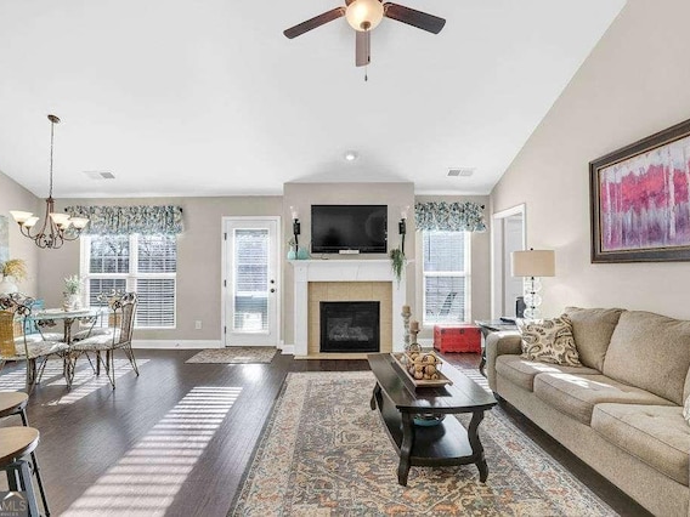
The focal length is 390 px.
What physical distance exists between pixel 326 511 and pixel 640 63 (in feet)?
13.0

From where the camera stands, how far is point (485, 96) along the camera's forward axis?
13.9 ft

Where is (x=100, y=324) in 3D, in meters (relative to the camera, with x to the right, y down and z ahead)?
(-4.02, 1.09, 6.42)

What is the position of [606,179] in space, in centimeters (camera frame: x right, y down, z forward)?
(236, -72, 360)

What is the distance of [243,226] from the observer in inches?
250

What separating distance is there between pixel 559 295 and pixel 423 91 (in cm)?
267

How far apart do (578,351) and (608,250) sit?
96 centimetres

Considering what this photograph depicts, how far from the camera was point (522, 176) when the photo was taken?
5198 millimetres

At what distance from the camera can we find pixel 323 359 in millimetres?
5578

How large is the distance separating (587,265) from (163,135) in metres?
4.96

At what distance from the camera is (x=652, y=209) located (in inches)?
122

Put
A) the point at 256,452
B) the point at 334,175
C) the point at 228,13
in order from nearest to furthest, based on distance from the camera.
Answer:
the point at 256,452, the point at 228,13, the point at 334,175

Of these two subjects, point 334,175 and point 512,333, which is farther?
point 334,175

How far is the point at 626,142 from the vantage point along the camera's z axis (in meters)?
3.38

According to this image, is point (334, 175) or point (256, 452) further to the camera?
point (334, 175)

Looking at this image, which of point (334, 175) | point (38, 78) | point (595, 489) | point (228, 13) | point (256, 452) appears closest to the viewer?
point (595, 489)

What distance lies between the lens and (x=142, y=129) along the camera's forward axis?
470cm

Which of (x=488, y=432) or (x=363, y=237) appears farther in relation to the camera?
(x=363, y=237)

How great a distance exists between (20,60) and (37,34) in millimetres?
458

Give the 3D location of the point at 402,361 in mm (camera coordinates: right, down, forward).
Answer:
(478, 853, 3289)

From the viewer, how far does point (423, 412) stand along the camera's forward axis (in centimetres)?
233

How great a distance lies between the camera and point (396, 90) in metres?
4.16

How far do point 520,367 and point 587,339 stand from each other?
64 centimetres
